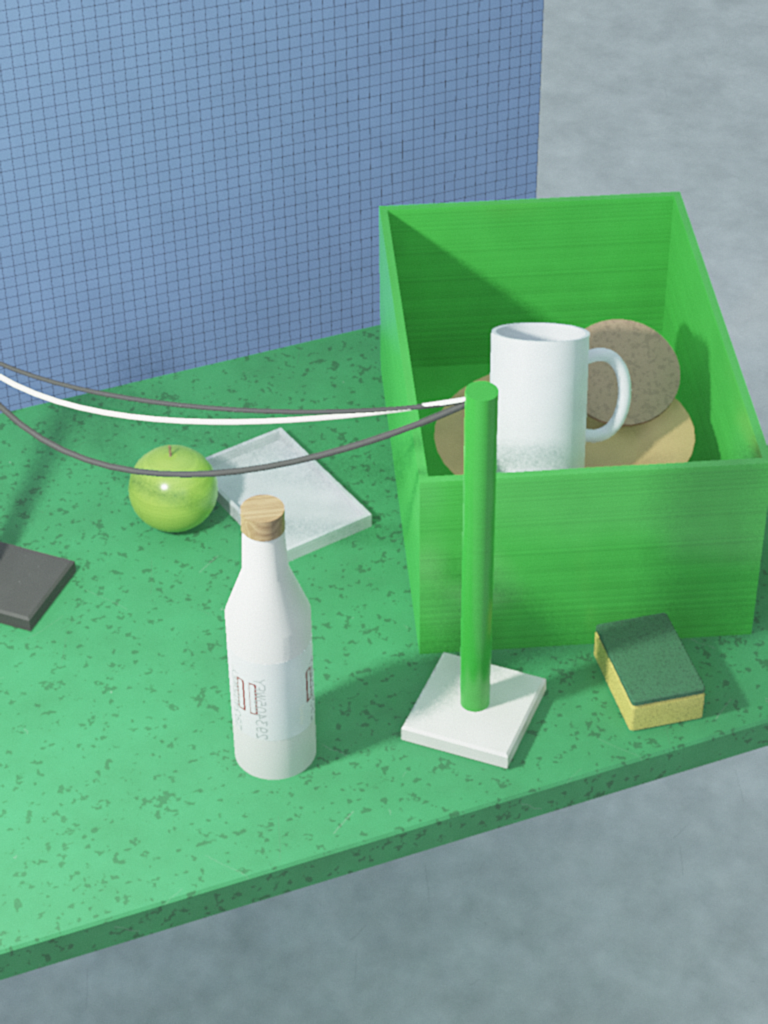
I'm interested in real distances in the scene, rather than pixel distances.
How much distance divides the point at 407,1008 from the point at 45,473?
684 mm

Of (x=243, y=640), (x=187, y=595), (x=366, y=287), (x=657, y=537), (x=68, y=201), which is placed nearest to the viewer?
(x=243, y=640)

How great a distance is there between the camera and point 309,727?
165.6 cm

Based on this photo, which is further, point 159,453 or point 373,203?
point 373,203

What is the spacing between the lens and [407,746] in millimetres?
1693

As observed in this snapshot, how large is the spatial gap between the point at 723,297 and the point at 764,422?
0.959ft

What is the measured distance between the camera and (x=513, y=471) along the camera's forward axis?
175.8cm

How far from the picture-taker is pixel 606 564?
172.7 centimetres

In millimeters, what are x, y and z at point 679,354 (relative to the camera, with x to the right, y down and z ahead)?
(256, -136, 1980)

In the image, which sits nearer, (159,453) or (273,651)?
(273,651)

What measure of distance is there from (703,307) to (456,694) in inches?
15.63

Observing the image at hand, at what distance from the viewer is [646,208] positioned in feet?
6.46

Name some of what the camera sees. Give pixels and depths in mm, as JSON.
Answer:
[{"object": "coaster", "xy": [642, 367], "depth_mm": 1866}, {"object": "bottle", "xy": [270, 651], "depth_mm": 1587}]

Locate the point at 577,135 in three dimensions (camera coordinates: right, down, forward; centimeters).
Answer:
(30.2, -58.8, 357.1)

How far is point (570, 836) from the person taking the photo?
2.44 meters

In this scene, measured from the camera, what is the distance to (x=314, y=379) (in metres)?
2.05

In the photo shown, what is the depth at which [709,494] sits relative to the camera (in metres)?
1.69

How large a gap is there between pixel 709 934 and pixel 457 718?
0.75 m
